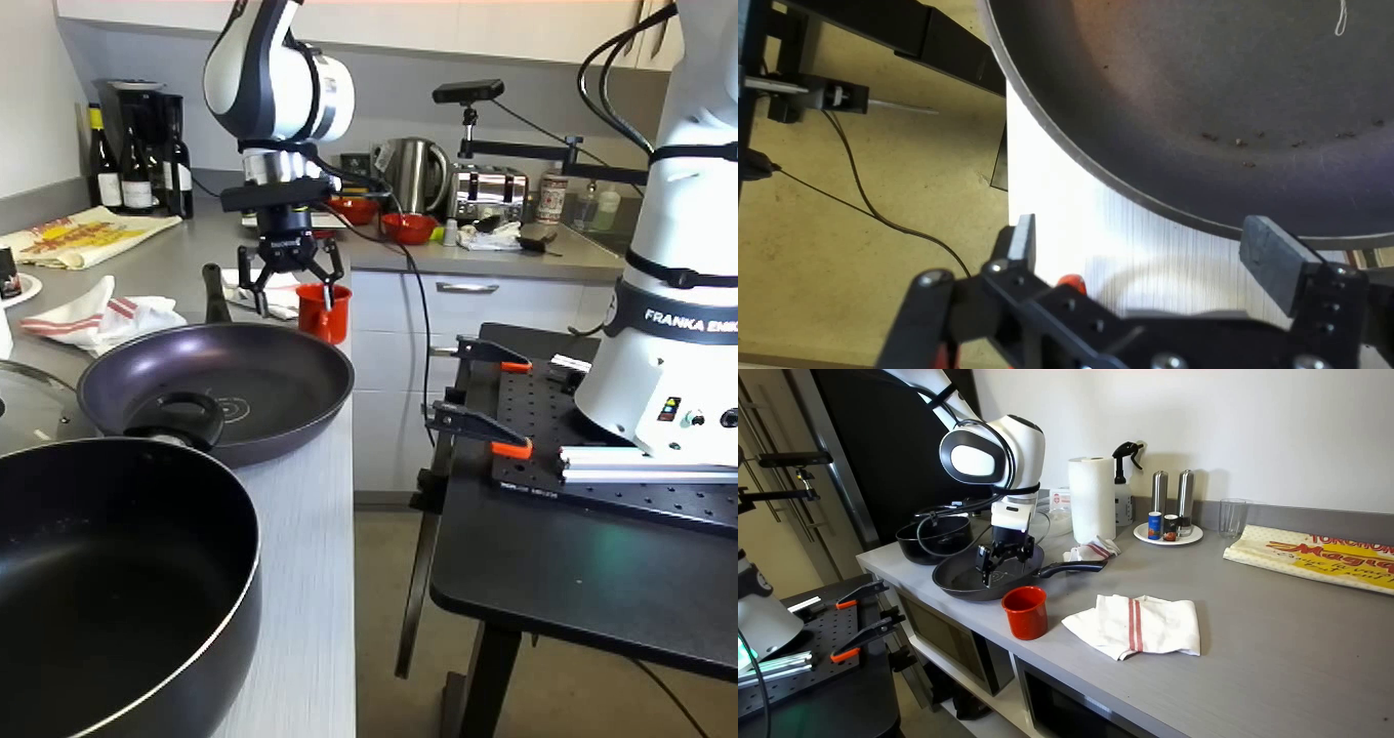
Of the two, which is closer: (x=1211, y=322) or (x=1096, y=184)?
(x=1211, y=322)

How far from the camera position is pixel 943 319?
9.0 cm

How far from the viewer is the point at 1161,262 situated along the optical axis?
0.242 metres

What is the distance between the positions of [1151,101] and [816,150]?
1.579 meters

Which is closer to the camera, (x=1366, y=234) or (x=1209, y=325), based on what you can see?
(x=1209, y=325)

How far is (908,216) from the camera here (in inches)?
55.29

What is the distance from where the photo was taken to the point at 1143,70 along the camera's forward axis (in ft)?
0.765

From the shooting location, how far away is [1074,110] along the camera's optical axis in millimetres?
219

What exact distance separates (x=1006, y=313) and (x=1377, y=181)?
20.2 centimetres

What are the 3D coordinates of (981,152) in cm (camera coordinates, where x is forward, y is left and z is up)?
(133.0, 29.7, 11.3)

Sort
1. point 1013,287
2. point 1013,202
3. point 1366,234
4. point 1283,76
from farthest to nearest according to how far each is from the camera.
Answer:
point 1013,202, point 1283,76, point 1366,234, point 1013,287

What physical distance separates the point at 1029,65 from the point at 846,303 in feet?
5.171

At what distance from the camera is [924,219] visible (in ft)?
4.569

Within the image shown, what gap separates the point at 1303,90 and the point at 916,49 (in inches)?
20.82

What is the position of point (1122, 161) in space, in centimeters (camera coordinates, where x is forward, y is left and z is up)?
(19.9, -3.0, 1.2)

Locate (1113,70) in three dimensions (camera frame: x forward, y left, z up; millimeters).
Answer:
(235, -30, 71)

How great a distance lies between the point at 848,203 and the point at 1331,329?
161.4 cm

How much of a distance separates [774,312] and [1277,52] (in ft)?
6.292

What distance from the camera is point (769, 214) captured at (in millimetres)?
1479

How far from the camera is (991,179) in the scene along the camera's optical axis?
132.9cm

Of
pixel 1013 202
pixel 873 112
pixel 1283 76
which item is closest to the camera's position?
pixel 1283 76

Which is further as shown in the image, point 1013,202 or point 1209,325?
point 1013,202

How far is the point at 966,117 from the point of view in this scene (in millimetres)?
1333
